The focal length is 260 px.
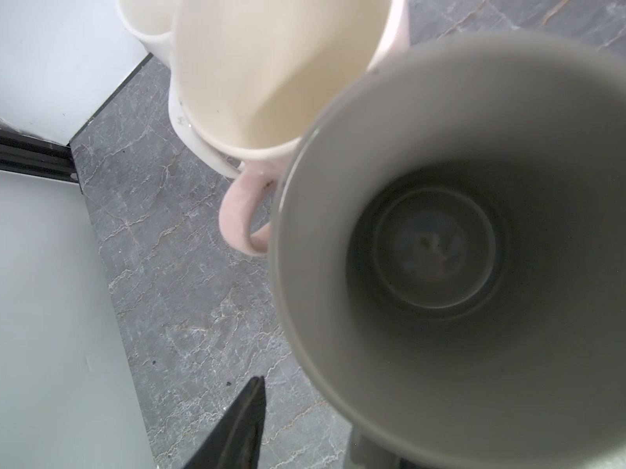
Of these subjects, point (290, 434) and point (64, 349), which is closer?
point (290, 434)

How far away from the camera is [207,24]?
10.2 cm

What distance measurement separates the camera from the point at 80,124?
1.076 feet

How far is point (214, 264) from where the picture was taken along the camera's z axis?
0.219 m

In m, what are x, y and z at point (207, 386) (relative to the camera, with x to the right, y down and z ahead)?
(-0.087, 0.118, 0.219)

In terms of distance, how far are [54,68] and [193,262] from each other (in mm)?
240

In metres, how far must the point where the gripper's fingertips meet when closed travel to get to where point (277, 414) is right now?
0.125

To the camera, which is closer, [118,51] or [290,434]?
[290,434]

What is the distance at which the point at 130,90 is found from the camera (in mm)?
266

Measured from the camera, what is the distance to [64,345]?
0.281 meters

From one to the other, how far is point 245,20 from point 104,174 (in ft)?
0.830

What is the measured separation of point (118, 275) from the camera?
0.266 meters

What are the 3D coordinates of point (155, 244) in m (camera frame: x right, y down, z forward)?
(-0.144, 0.009, 0.247)

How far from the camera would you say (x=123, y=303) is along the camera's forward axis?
263mm

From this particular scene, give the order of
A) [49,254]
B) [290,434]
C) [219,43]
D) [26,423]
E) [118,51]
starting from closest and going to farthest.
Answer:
[219,43] < [290,434] < [26,423] < [118,51] < [49,254]

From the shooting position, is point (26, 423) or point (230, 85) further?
point (26, 423)

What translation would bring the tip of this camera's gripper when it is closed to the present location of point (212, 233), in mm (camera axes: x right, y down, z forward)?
(-86, -53, 128)

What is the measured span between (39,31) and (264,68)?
27.3 centimetres

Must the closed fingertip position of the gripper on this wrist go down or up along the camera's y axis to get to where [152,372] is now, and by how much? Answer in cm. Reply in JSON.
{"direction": "down", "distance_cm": 6.6}

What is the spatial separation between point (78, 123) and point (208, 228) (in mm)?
248

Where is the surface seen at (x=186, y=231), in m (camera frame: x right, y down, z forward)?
(-0.109, -0.002, 0.232)

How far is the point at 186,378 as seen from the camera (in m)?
0.228

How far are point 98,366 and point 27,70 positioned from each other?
289 mm

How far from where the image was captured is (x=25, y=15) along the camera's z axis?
0.237m

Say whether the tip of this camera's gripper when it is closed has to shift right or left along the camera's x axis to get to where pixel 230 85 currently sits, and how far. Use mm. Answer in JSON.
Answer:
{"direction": "left", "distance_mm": 38}

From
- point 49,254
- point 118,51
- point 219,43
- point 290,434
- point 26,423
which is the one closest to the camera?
point 219,43

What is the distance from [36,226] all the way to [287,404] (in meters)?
0.336
